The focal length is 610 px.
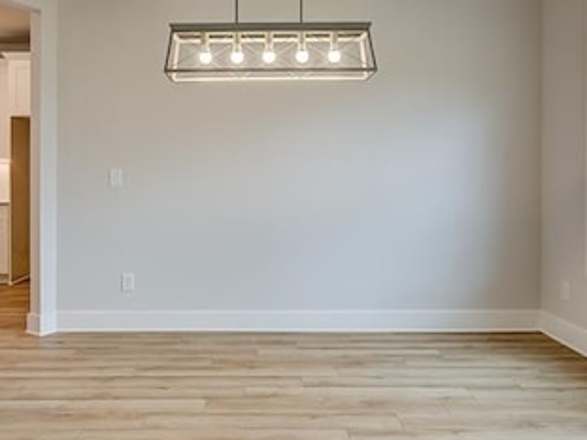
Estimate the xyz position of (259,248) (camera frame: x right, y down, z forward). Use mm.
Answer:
(-269, 211, 4655)

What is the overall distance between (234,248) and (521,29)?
2.75 metres

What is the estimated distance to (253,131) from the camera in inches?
181

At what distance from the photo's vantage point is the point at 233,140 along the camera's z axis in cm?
459

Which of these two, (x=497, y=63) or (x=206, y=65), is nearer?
(x=206, y=65)

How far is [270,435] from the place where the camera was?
2.79 meters

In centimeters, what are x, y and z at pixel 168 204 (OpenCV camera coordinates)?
(-96, -12, 459)

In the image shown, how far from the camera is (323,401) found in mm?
3218

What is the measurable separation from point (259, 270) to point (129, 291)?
101 cm

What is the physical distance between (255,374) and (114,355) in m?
1.01

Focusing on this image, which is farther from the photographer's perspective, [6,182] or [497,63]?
[6,182]

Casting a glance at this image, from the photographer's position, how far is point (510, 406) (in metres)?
3.22

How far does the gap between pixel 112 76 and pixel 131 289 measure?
1.63 meters

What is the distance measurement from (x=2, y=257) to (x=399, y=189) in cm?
437

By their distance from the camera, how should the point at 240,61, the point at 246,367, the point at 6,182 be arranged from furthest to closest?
the point at 6,182 > the point at 246,367 > the point at 240,61

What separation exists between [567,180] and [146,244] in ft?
10.1

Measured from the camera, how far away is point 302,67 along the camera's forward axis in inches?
119

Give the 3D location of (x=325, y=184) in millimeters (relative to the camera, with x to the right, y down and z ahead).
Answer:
(236, -280, 4658)

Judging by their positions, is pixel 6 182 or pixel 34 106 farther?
pixel 6 182

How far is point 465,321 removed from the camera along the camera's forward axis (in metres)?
4.76

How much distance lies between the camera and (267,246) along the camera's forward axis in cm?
466

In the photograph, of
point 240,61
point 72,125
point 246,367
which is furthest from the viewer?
point 72,125

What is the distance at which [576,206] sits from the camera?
4256mm
